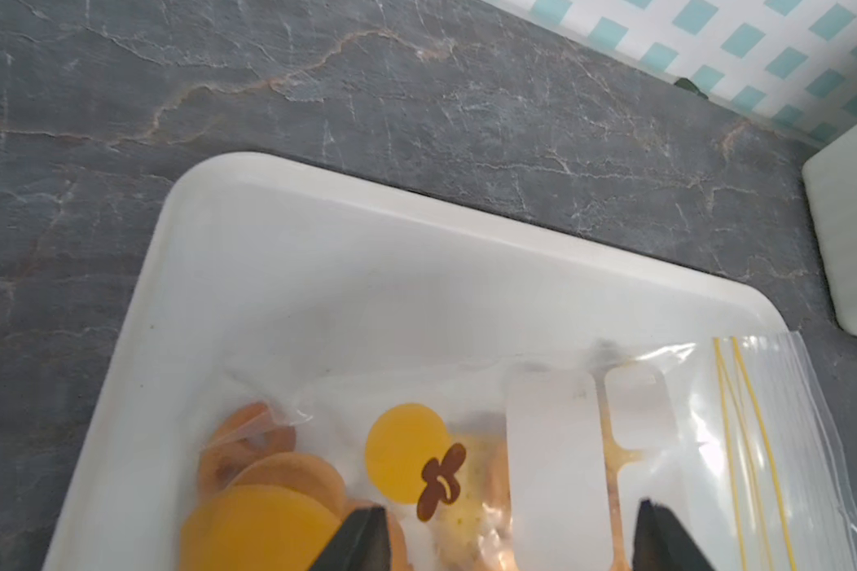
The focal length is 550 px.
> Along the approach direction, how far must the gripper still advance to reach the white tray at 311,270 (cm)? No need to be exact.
15 cm
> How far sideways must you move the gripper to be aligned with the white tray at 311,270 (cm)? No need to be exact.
Left 9 cm
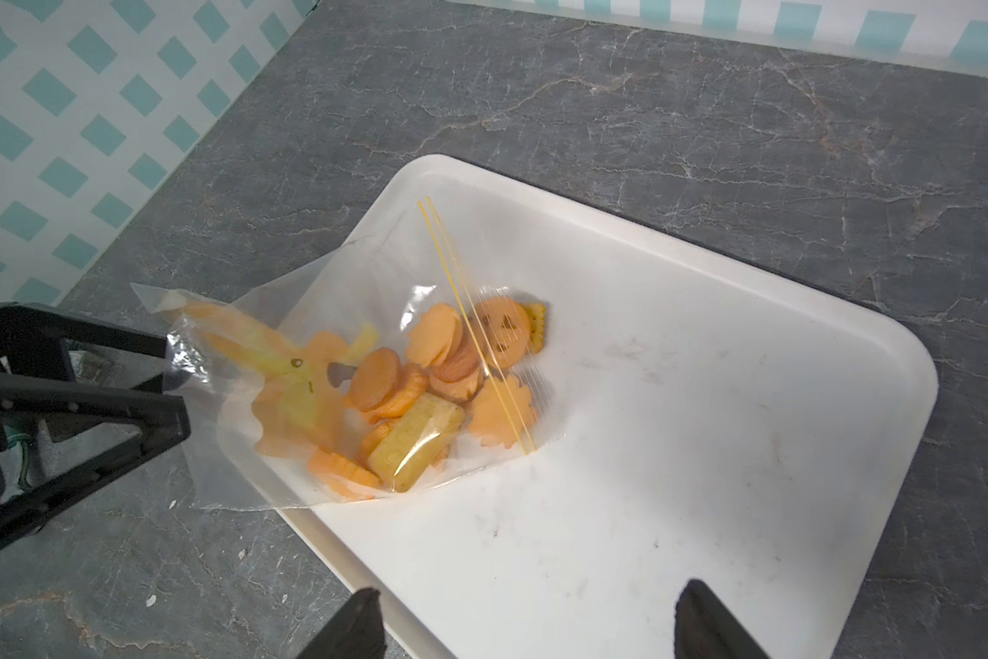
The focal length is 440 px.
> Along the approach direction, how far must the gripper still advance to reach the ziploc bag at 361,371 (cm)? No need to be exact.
18 cm
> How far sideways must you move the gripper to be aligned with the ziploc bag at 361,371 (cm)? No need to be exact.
Left 10 cm
